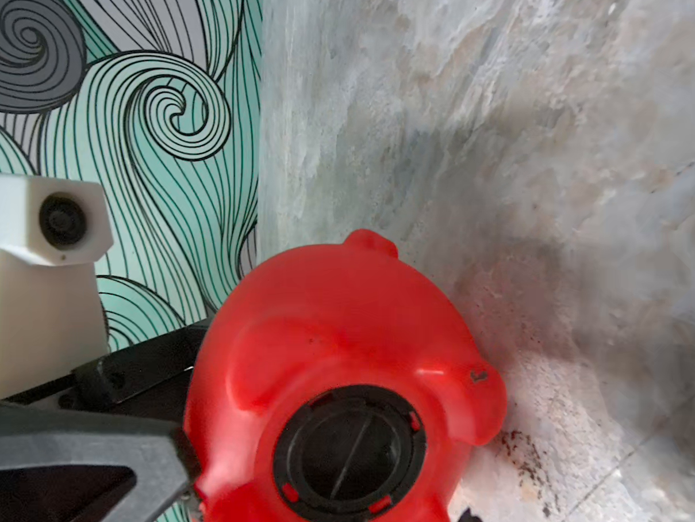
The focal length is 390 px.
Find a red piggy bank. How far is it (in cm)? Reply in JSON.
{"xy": [348, 396], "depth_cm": 10.8}
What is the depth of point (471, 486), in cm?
16.1
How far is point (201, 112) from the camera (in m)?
0.515
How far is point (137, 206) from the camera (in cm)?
50.6
